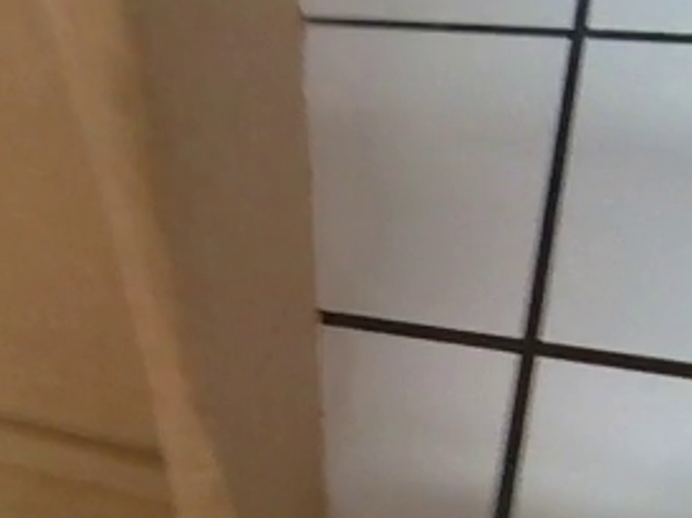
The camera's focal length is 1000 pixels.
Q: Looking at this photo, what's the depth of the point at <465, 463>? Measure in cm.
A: Looks like 20.6 cm.
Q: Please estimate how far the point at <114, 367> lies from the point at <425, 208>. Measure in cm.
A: 9.2 cm
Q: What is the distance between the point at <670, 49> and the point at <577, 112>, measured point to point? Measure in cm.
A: They're about 3.2 cm apart.
